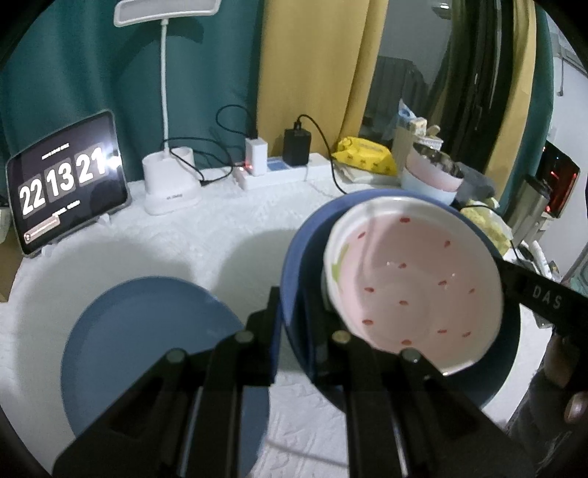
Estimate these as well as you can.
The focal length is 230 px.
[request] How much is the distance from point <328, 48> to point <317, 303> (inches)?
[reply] 16.4
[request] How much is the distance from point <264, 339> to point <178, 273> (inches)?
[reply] 7.8
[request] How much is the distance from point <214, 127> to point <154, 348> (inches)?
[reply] 14.6
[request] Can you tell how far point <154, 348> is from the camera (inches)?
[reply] 6.2
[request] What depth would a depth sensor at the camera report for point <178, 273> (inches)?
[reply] 9.3
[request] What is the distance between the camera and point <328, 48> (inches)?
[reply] 11.6
